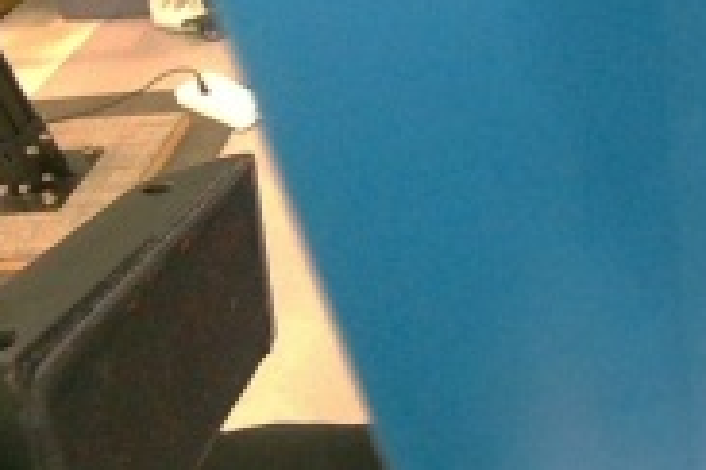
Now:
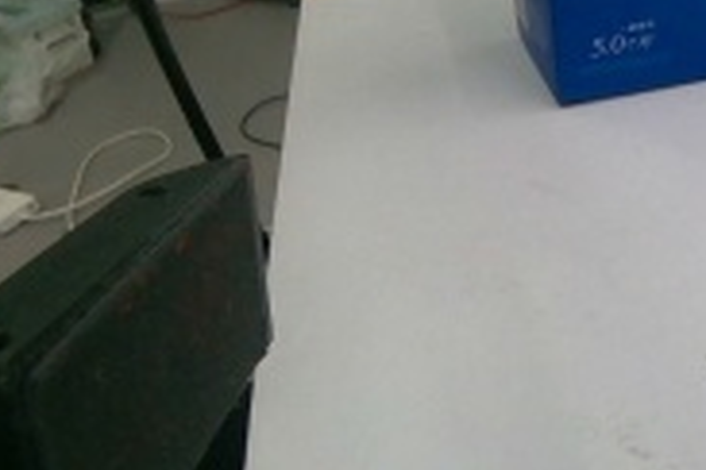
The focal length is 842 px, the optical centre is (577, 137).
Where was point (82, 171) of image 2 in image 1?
hidden
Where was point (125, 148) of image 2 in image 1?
hidden
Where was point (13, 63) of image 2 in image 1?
out of view
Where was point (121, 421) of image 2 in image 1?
on the gripper
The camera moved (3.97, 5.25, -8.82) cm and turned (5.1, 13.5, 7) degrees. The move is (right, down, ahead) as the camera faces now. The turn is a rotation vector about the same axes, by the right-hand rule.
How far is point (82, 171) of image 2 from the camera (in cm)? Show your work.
In image 1: hidden, so can't triangulate
Estimated depth ≈ 172.9 cm
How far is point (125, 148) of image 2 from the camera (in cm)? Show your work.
In image 1: hidden, so can't triangulate
Estimated depth ≈ 180.5 cm
